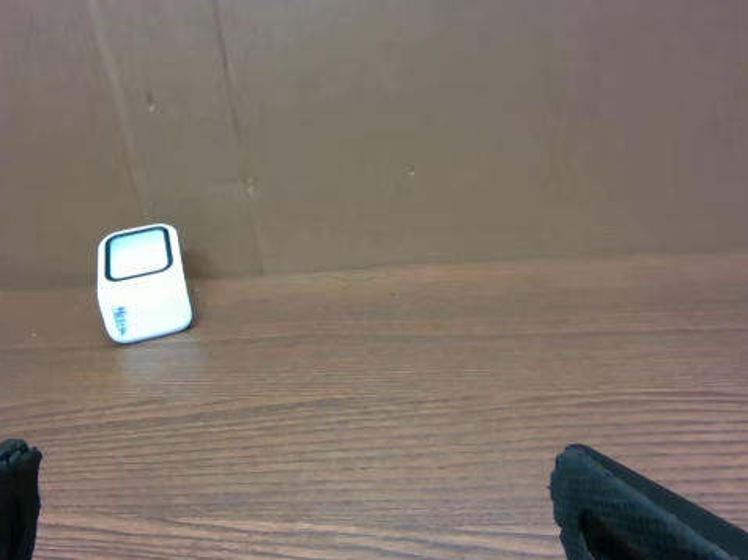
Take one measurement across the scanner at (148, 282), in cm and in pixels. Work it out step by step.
True size ~ 9.0 cm
Opposite edges: (96, 293), (184, 275)
Apparent size = sqrt((184 - 96)**2 + (293 - 275)**2) = 90 px
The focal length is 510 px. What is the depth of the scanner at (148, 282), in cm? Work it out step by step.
Distance = focal length * true size / apparent size = 510 * 9.0 / 90 = 51.0 cm
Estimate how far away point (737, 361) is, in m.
0.384
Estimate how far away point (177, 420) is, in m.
0.411
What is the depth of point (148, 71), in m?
0.578
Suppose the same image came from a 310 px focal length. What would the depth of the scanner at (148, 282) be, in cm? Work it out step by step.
Distance = focal length * true size / apparent size = 310 * 9.0 / 90 = 31.0 cm
